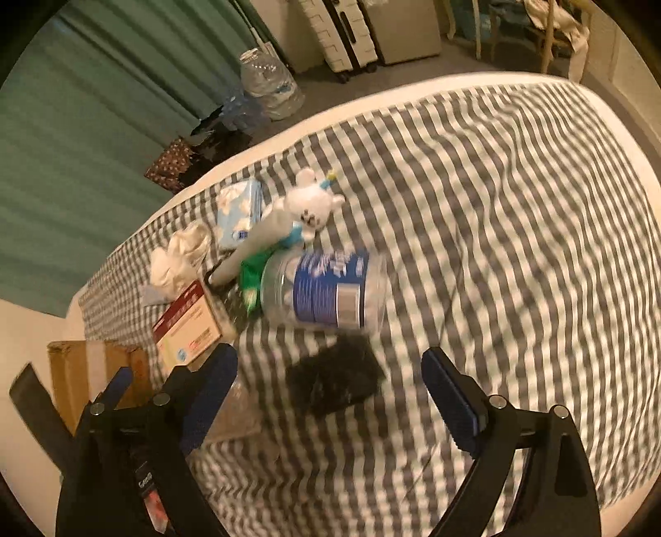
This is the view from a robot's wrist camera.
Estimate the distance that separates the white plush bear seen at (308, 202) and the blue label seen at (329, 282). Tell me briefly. It comes to 7.3 cm.
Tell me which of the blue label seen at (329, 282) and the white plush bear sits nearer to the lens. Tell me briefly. It looks like the blue label is nearer.
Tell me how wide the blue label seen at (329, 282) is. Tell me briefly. I'd estimate 4.8 cm.
